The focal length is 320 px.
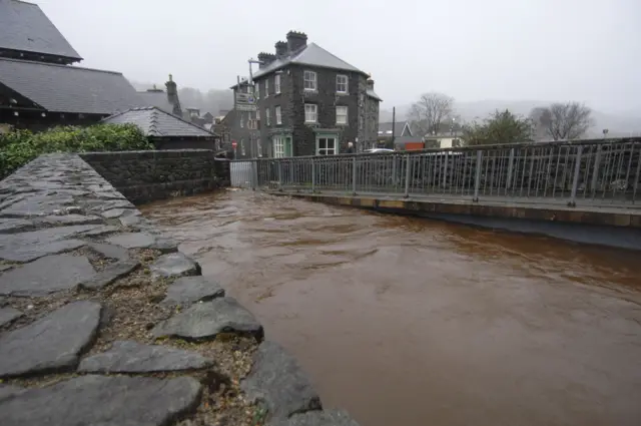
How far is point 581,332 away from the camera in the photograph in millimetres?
2865

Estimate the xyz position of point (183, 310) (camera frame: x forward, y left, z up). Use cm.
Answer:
(153, 65, -46)

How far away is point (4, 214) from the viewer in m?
2.71

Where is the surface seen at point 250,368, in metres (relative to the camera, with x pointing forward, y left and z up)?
(1.21, 0.26, -0.58)

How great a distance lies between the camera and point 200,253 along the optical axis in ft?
15.2

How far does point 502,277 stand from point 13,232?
486 cm

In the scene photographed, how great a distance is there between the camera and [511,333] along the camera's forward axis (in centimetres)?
281

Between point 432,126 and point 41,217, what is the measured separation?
3106 inches

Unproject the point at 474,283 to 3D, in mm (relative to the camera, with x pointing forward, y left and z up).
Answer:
(3828, -1833, -836)

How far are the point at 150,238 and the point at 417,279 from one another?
2926 mm

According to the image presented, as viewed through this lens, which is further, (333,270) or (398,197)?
(398,197)

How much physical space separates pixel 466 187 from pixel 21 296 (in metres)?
7.43

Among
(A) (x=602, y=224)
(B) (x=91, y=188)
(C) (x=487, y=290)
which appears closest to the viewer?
(C) (x=487, y=290)

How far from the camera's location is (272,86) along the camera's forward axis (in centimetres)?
2720

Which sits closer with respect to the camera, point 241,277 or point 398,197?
point 241,277

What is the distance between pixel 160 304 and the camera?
62.3 inches

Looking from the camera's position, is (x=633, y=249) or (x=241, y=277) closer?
(x=241, y=277)

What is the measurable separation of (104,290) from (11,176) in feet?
16.1

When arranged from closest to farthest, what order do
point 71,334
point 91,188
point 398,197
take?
point 71,334, point 91,188, point 398,197

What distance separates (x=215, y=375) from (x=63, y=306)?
0.87 metres

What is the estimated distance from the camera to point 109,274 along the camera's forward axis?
5.92 feet

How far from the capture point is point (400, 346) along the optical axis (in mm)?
2590

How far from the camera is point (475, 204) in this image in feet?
21.0
